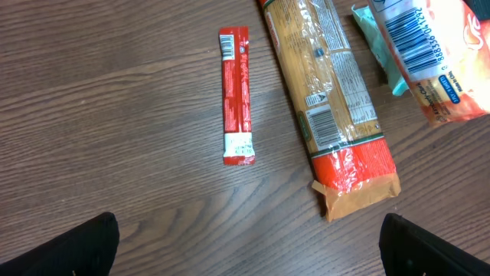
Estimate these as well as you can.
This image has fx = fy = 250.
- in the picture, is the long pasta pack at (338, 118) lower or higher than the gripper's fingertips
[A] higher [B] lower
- A
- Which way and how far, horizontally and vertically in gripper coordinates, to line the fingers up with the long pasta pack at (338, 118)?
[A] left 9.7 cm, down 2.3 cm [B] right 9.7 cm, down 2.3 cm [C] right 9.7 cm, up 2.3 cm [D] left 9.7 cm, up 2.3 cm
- B
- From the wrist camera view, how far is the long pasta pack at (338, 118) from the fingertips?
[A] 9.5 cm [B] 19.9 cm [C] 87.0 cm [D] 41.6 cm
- B
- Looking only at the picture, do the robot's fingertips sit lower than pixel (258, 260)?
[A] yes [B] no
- B
